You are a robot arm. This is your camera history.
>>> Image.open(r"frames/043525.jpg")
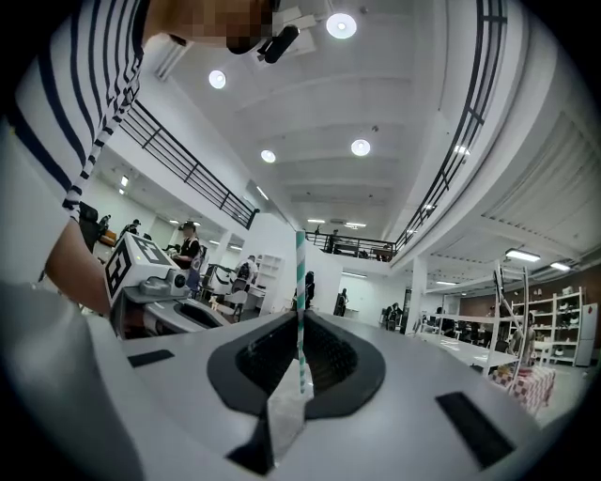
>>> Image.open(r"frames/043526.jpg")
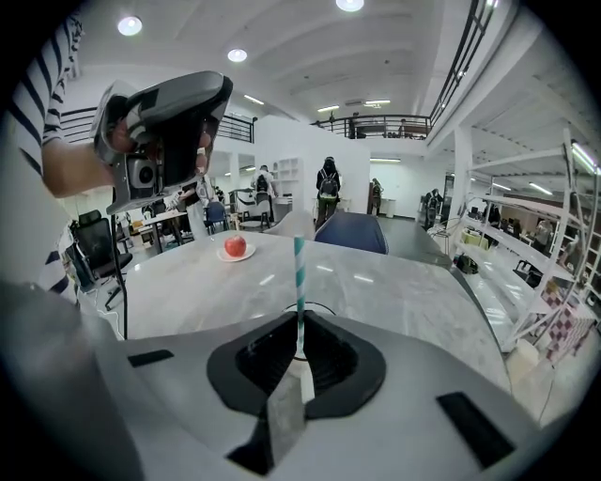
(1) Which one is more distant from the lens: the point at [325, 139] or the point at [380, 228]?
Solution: point at [325, 139]
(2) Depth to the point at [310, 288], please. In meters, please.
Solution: 0.35
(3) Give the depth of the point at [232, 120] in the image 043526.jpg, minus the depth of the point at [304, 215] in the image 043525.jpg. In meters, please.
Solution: -5.39
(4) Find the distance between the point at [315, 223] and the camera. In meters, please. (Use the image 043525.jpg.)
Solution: 9.49
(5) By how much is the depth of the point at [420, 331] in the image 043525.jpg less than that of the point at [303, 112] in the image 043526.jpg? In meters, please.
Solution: 3.23
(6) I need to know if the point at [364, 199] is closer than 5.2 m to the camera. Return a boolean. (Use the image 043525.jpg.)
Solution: False
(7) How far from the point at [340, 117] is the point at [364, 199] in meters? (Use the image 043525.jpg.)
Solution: 4.06
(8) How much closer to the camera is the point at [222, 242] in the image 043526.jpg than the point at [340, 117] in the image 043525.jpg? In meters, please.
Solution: 2.89
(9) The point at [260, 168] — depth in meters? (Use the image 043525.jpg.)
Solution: 5.91
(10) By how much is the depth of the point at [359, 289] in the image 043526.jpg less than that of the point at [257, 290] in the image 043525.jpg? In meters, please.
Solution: 3.54
